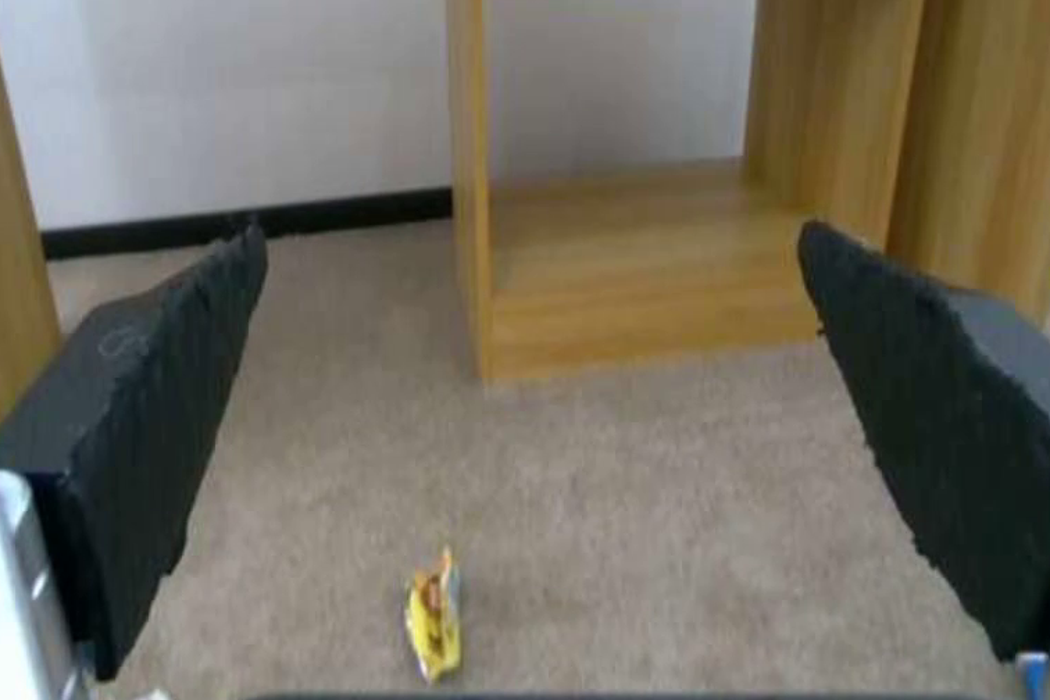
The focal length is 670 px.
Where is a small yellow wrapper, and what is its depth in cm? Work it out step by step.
Location: (434, 624)
Endpoints: (404, 616), (458, 613)
Apparent span = sqrt((458 - 404)^2 + (616 - 613)^2) = 54 px
True span ≈ 4.9 cm
Depth = focal length * true span / apparent span = 670 * 4.9 / 54 = 60.8 cm
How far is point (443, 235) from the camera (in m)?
1.266
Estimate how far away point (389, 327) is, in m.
1.018
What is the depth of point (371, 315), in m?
1.049
